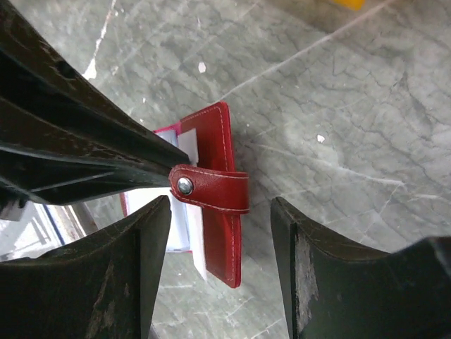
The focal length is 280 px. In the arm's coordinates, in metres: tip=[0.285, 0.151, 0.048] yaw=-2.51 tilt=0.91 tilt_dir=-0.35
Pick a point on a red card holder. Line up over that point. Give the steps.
Red card holder: pixel (221, 187)
Where the gripper would land: (225, 198)
Error right in the picture ≈ 0.009 m
Error up in the picture ≈ 0.011 m
Picture right, in the arm's axes = (cos(yaw), sin(yaw)) = (cos(-2.51), sin(-2.51)) = (-0.807, -0.590)
Picture up, in the arm's axes = (-sin(yaw), cos(yaw)) = (0.590, -0.807)
Move = error right * picture right + error up * picture up = 0.009 * (-0.807, -0.590) + 0.011 * (0.590, -0.807) = (-0.001, -0.014) m
New position = tip + move = (0.285, 0.151) + (-0.001, -0.014) = (0.284, 0.137) m
Length of the move = sqrt((-0.001)^2 + (-0.014)^2) = 0.014 m
Lined up before the move (within 0.02 m)? 0.014 < 0.02, so yes
